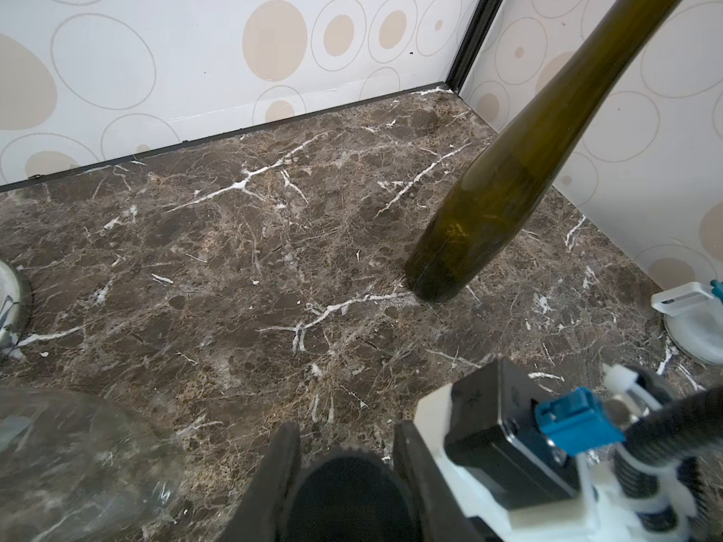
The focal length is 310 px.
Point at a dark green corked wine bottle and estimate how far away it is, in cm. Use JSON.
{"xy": [489, 203], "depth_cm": 27.3}
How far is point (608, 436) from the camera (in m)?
0.09
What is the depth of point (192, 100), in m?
0.46
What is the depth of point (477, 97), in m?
0.70
